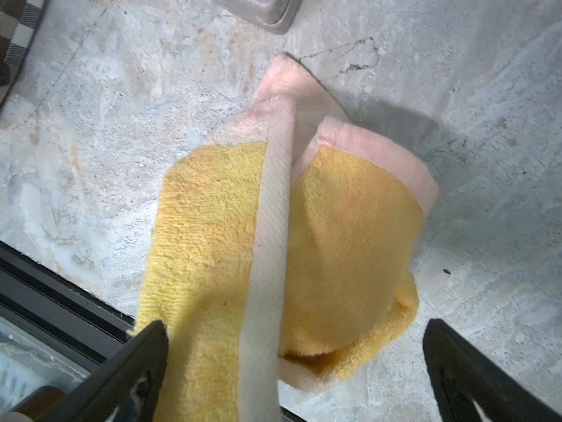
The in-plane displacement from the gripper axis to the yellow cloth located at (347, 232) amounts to 19 millimetres to the right and 23 millimetres up.
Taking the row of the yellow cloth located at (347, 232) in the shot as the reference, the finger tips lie below it.
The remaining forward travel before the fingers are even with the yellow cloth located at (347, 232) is 29 millimetres.
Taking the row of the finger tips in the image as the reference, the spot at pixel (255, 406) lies below it.
